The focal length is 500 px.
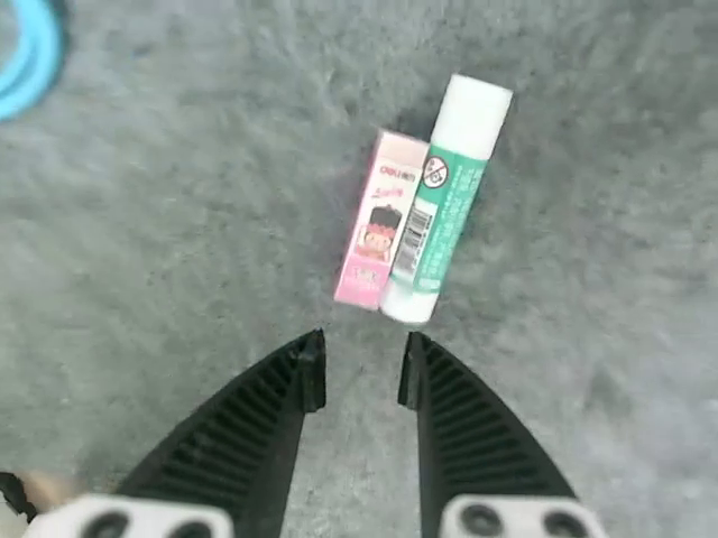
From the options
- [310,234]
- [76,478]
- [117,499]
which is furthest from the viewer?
[76,478]

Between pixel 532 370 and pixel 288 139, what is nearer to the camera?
pixel 288 139

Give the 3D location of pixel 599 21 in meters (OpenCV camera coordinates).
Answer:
(0.075, -0.080, 0.165)

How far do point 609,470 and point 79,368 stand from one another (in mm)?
234

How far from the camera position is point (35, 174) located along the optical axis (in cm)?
17.9

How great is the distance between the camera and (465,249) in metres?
0.191

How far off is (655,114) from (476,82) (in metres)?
0.068

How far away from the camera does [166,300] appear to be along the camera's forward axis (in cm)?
19.6

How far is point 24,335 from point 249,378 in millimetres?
142

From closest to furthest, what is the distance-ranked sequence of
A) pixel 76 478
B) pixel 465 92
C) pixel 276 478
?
pixel 276 478
pixel 465 92
pixel 76 478

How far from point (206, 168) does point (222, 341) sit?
0.069m

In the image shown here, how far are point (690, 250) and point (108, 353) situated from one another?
23.1cm

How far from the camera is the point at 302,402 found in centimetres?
12.0

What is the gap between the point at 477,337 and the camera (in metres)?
0.204

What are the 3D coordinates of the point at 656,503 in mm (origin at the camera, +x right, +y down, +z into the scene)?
(136, 111, 238)

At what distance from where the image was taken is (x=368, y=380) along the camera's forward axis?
0.690 ft

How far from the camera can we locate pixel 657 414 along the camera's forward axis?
0.220m

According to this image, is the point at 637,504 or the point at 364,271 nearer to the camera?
the point at 364,271

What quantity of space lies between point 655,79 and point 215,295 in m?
0.174

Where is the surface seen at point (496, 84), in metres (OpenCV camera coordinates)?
(0.043, -0.062, 0.171)

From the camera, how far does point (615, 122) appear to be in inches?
6.92

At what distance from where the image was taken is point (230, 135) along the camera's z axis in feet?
0.574

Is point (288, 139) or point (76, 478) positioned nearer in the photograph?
point (288, 139)
